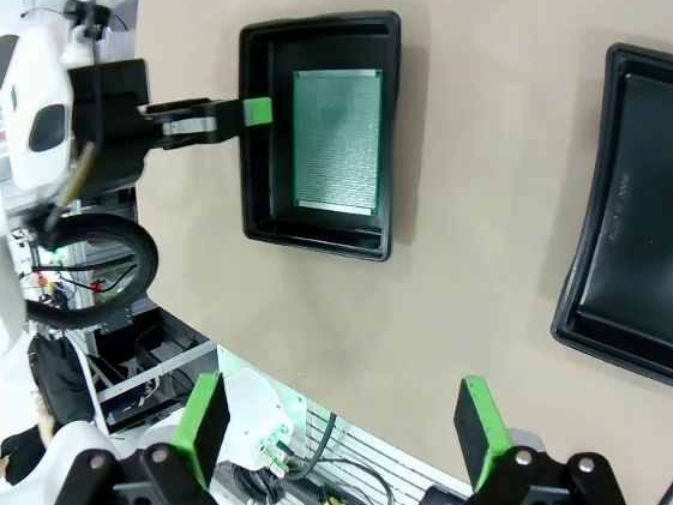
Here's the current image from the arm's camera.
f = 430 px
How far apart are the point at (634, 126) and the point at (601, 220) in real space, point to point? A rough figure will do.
Around 65 millimetres
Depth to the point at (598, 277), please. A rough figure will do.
Around 251 millimetres
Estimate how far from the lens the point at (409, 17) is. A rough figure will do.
Around 291 millimetres
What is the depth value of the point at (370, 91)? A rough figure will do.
Around 314 millimetres
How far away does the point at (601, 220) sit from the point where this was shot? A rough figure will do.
Around 236 millimetres
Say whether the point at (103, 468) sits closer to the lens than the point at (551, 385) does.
Yes
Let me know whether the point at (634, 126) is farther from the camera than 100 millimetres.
Yes
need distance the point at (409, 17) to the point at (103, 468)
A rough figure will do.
Around 331 millimetres
